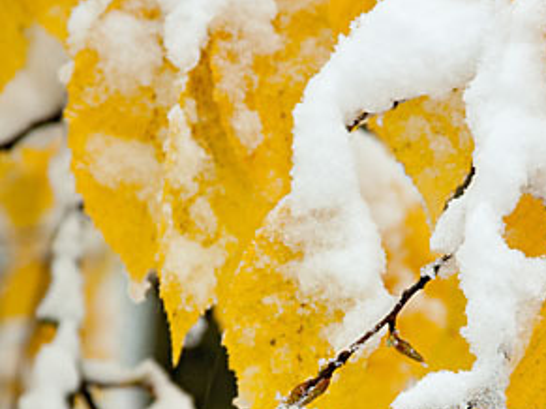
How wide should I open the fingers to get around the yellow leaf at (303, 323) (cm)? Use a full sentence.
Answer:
The true width of the yellow leaf at (303, 323) is 5.5 centimeters.
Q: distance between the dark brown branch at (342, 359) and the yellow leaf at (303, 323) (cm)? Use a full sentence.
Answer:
The distance from the dark brown branch at (342, 359) to the yellow leaf at (303, 323) is 3.2 centimeters.
